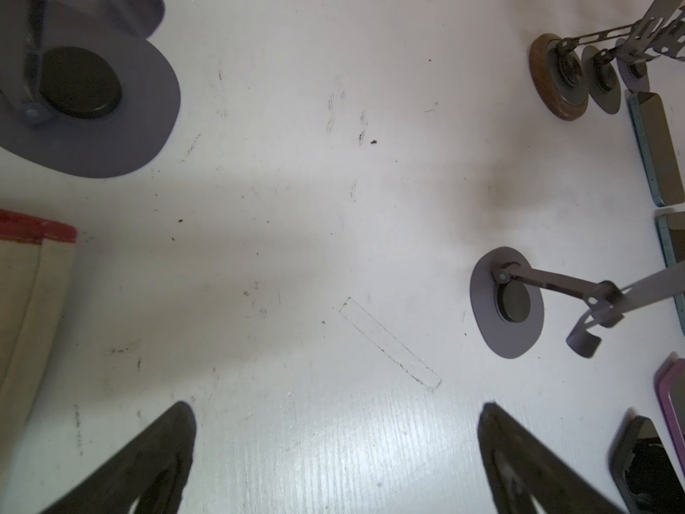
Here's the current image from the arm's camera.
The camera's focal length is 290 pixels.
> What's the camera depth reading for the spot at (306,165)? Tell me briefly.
Close to 189 mm.
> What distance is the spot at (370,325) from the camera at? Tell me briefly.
Maybe 191 mm.
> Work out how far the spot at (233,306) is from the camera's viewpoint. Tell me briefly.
158 mm, roughly.
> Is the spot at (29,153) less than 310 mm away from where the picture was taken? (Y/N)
Y
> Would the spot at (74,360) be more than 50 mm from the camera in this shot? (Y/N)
Y
